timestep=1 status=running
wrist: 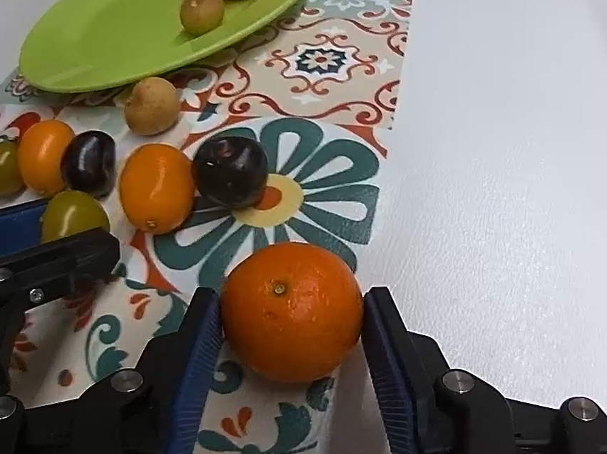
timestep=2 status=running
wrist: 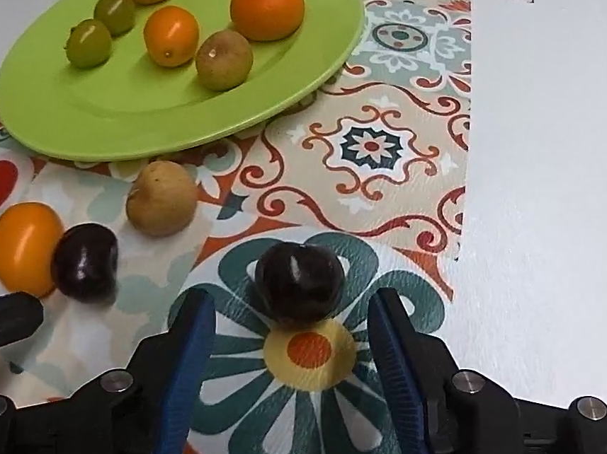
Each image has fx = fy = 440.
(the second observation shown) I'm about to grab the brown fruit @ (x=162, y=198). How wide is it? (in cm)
Close to 2.5 cm.
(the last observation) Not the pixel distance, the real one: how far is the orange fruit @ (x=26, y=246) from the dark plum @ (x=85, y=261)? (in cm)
Looks like 2.8 cm.
